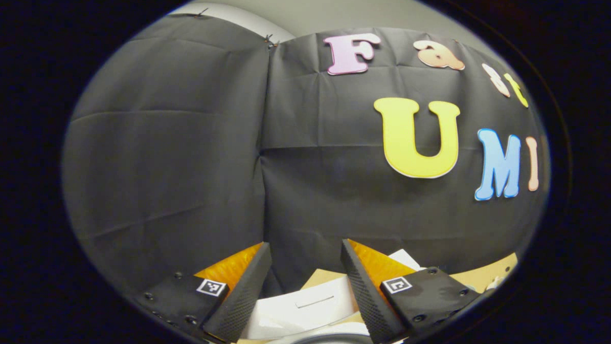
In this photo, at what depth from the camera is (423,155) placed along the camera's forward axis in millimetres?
465

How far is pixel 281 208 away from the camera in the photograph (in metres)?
0.729

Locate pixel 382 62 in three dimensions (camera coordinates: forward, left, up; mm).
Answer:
(500, -340, 542)

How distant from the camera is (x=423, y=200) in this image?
472 mm

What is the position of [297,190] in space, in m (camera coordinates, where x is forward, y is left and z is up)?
(0.691, 0.035, -0.088)

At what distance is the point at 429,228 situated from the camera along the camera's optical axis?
1.495 feet

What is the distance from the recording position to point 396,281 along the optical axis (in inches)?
2.47

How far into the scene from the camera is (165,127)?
37.5 cm

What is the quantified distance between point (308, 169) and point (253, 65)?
0.710 metres

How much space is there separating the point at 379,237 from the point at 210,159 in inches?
29.25

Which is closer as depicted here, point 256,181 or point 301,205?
point 301,205

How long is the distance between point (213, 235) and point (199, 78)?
2.399 ft

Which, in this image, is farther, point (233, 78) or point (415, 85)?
point (233, 78)

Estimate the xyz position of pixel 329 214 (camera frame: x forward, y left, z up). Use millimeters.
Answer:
(631, -95, -195)

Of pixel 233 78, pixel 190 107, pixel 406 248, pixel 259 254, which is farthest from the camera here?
pixel 233 78

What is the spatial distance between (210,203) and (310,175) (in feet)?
1.393

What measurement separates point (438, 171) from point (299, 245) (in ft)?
2.286

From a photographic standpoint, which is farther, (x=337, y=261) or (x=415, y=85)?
(x=337, y=261)

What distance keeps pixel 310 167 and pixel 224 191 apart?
37.1 centimetres

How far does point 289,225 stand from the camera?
2.356ft

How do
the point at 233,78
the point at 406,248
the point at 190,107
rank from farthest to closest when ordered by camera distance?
1. the point at 233,78
2. the point at 406,248
3. the point at 190,107

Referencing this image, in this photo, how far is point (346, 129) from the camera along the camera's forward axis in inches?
23.36

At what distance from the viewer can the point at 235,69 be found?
584mm
